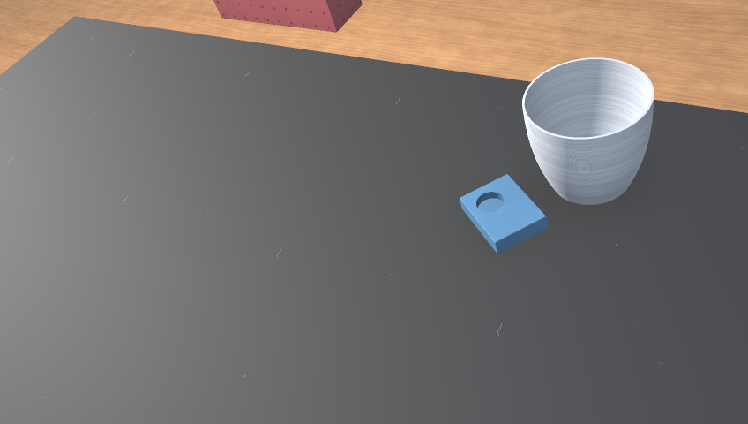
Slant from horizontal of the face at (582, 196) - 72°
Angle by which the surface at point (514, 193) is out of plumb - 90°
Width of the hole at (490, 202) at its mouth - 2.3 centimetres
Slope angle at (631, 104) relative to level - 83°
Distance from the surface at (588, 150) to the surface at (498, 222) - 9.5 centimetres
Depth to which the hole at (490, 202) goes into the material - 0.8 centimetres
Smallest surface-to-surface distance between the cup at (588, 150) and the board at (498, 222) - 2.0 centimetres
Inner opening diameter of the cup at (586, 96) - 9.2 centimetres
